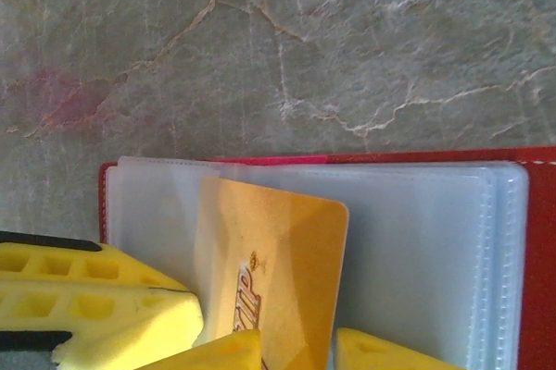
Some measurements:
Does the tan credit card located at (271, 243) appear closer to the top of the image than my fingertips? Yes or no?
Yes.
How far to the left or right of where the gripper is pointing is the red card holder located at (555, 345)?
About 5 cm to the right.
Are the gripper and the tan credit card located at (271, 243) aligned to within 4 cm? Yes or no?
Yes.
